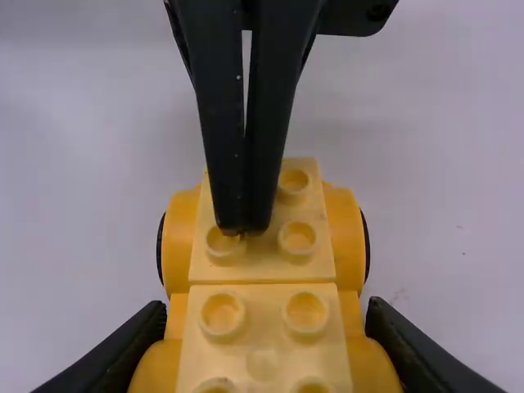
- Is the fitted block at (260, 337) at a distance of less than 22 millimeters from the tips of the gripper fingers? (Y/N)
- N
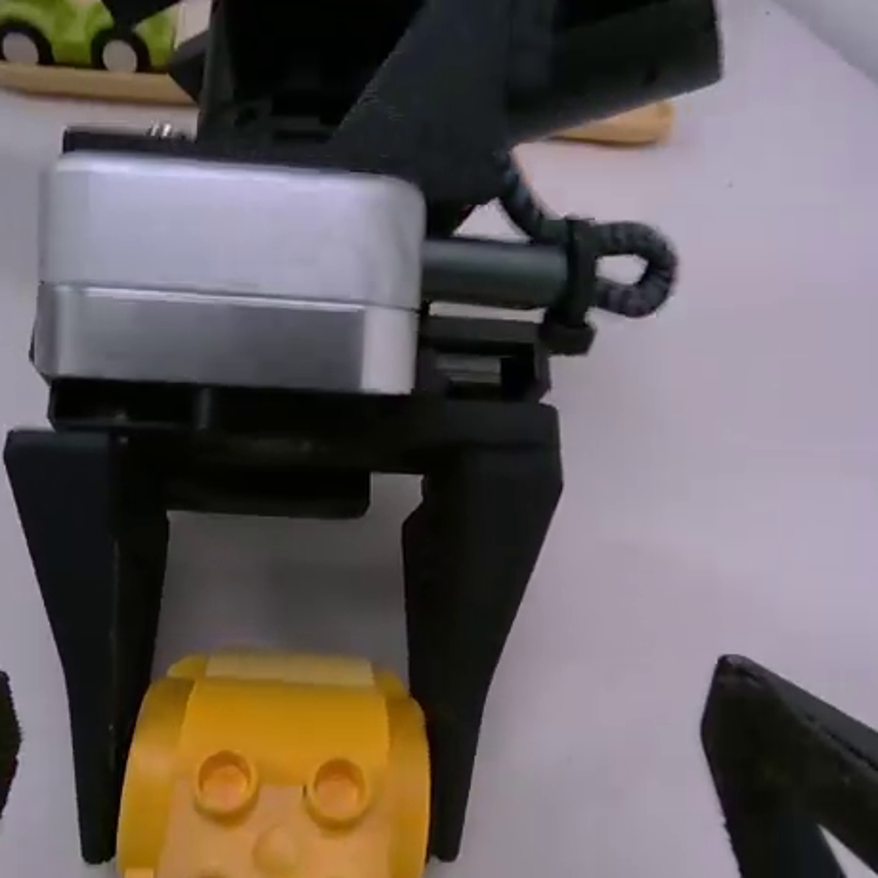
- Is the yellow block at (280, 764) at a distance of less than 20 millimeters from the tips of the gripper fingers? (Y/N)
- N
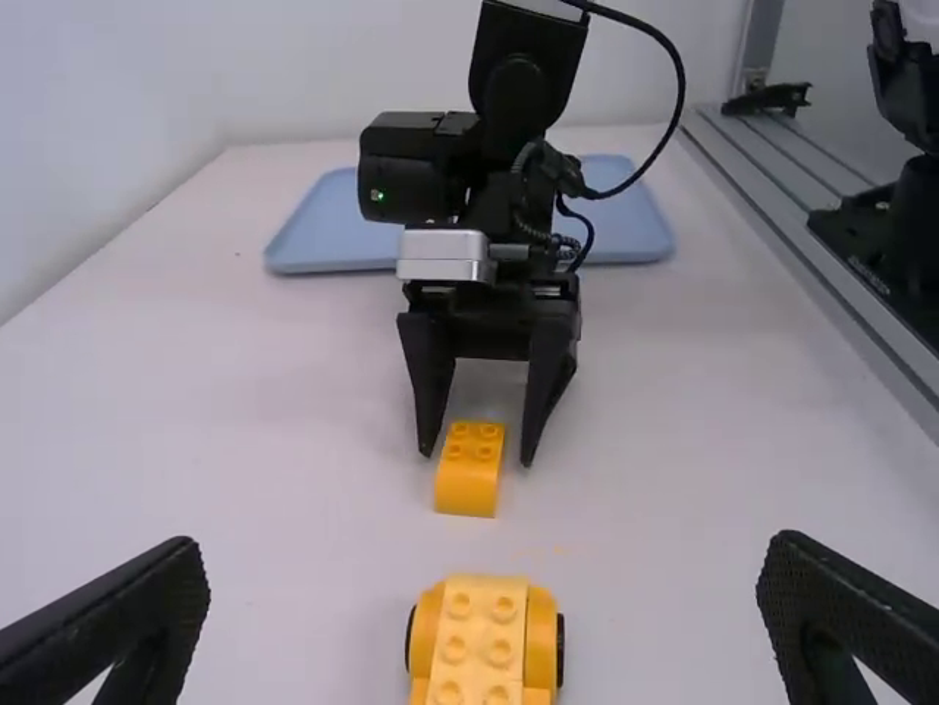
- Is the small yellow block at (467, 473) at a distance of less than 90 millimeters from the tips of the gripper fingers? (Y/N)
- N
